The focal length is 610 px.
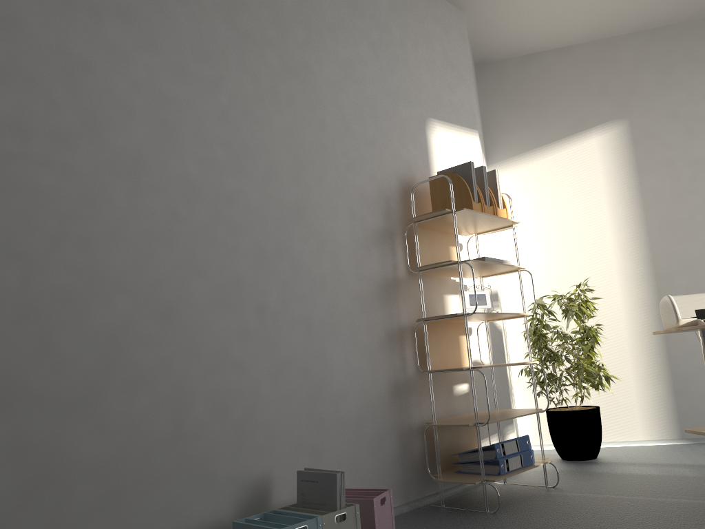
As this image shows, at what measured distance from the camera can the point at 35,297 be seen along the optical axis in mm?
1827

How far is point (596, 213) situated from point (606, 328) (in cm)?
84

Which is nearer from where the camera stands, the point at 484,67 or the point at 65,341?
the point at 65,341

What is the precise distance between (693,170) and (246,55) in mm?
3363

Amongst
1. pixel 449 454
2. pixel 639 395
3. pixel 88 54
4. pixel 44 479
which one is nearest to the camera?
pixel 44 479

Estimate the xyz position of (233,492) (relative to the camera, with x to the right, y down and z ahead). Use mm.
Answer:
(-429, 821, 2204)

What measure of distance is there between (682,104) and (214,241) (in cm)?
375

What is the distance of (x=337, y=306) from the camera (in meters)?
2.76

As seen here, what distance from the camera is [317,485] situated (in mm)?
2196

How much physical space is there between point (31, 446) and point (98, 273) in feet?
1.82

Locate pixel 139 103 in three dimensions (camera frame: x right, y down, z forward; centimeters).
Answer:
(-77, -58, 220)

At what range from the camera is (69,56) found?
2.04 m

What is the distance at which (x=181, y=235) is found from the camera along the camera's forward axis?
2.23 meters

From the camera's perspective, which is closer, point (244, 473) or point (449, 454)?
point (244, 473)

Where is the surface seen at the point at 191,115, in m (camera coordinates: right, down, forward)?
(-0.62, -0.58, 2.36)

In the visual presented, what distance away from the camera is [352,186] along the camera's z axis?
2.98m

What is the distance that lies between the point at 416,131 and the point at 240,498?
2179mm

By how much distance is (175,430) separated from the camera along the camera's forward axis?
6.83 feet

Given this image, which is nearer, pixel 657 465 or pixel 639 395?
pixel 657 465

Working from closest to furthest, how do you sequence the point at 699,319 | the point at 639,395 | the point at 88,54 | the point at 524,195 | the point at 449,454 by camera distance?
the point at 88,54, the point at 699,319, the point at 449,454, the point at 639,395, the point at 524,195

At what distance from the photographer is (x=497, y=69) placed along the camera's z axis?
4.85 meters

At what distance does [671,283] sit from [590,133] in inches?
48.7

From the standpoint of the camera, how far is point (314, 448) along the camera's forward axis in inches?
99.1
